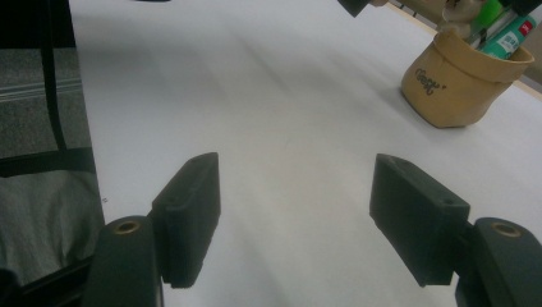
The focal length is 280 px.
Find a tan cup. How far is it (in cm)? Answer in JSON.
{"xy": [456, 79], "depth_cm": 24.2}
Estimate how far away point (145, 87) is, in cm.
23.6
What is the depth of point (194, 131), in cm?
21.3
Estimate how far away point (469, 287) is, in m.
0.064
